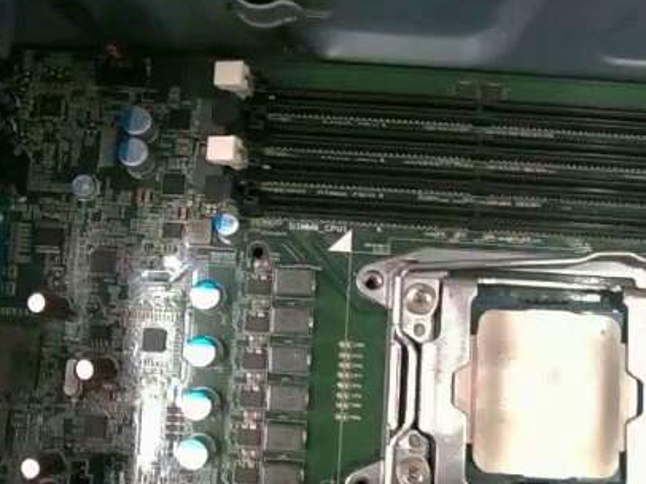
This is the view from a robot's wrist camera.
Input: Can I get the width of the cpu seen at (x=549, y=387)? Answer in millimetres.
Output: 47 mm.
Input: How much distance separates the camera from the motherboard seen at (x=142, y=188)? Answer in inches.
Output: 7.1 in.
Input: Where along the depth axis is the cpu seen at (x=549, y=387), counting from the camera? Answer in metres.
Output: 0.167 m.
